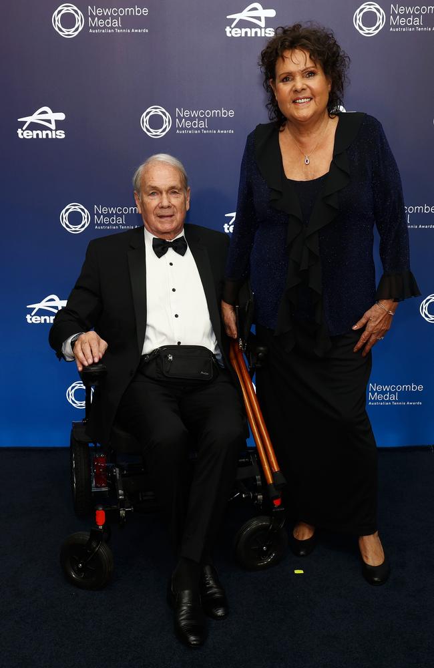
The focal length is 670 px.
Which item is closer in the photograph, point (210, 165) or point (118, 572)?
point (118, 572)

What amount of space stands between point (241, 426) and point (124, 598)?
76 cm

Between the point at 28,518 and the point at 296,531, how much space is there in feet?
4.10

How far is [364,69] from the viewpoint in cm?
349

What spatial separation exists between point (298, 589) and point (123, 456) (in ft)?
5.27

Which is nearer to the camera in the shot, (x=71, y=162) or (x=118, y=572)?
(x=118, y=572)

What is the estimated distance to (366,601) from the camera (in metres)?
2.41

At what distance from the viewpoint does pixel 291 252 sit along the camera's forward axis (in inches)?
93.2

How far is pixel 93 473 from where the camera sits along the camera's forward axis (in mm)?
3066

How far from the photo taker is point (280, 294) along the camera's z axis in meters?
2.49

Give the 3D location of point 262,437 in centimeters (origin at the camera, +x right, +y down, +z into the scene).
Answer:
(18, 40, 256)

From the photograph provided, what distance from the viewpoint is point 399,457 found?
3797 millimetres

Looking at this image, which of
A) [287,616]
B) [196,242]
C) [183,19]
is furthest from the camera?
[183,19]

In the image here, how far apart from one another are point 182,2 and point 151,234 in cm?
137

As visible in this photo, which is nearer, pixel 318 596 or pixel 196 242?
pixel 318 596

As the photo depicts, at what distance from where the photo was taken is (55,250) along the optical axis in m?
3.72

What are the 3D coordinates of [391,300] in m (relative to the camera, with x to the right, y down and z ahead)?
(0.63, -0.12, 2.41)

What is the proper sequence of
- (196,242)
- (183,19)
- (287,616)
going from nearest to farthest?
(287,616) → (196,242) → (183,19)

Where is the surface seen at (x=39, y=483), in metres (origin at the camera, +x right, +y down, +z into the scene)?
(-0.92, 0.78, 3.47)

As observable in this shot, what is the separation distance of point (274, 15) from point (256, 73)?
30 centimetres

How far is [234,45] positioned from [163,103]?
472 mm

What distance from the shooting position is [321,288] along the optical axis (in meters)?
2.37

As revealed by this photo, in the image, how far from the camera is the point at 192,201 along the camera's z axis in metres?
3.66
